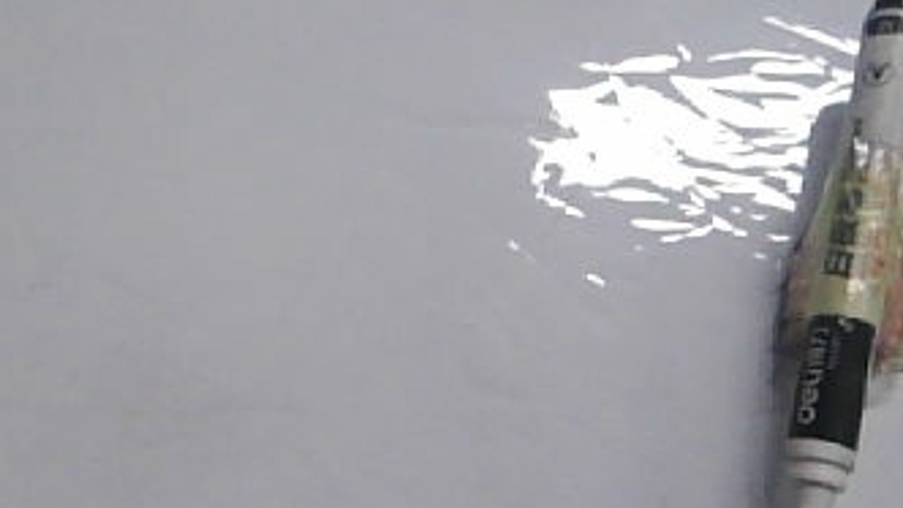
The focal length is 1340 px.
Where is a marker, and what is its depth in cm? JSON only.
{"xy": [852, 251], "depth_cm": 29.6}
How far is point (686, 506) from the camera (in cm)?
30.2
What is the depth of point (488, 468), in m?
0.305
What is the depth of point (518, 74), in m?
0.341
